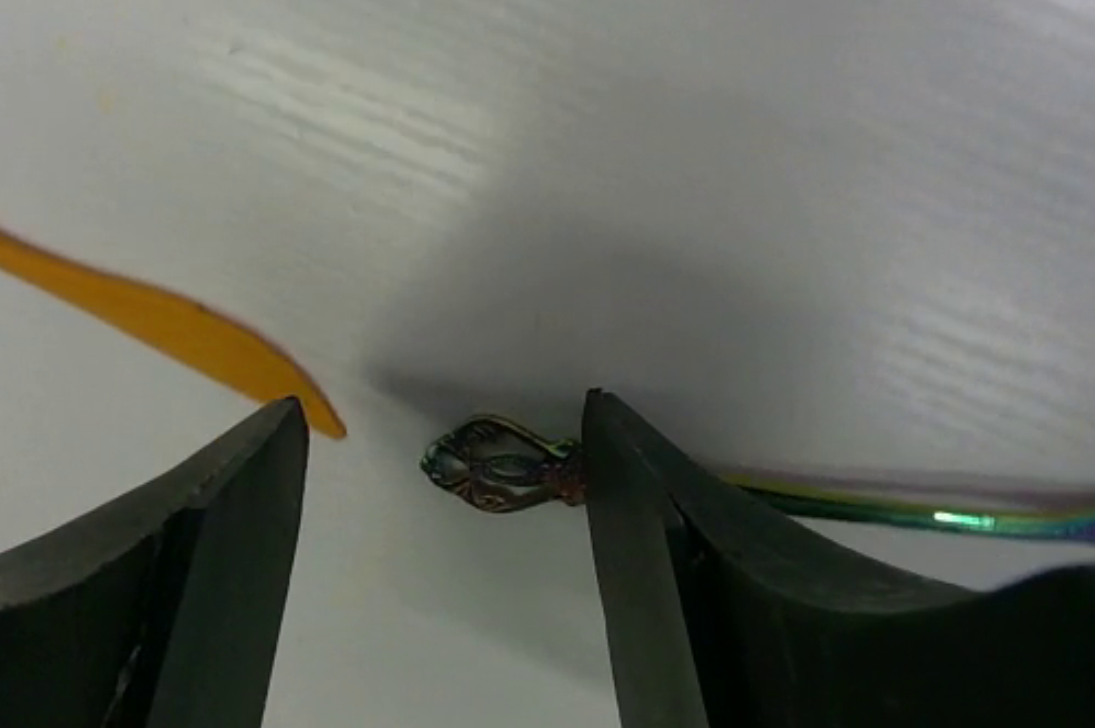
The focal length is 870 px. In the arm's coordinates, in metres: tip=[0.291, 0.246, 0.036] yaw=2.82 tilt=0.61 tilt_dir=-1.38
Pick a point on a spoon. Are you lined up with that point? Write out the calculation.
Spoon: pixel (503, 470)
Where the gripper would land, going straight down: (463, 388)
Error right in the image ≈ 0.007 m
Error up in the image ≈ -0.015 m
Image right, in the arm's axes = (cos(yaw), sin(yaw)) = (cos(2.82), sin(2.82)) = (-0.949, 0.316)
Image up, in the arm's axes = (-sin(yaw), cos(yaw)) = (-0.316, -0.949)
Move = error right * image right + error up * image up = 0.007 * (-0.949, 0.316) + (-0.015) * (-0.316, -0.949) = (-0.002, 0.016) m
Target = tip + move = (0.291, 0.246) + (-0.002, 0.016) = (0.289, 0.262) m
Distance to move = sqrt((-0.002)^2 + 0.016^2) = 0.016 m
Lined up (within 0.02 m)? 0.016 < 0.02, so yes
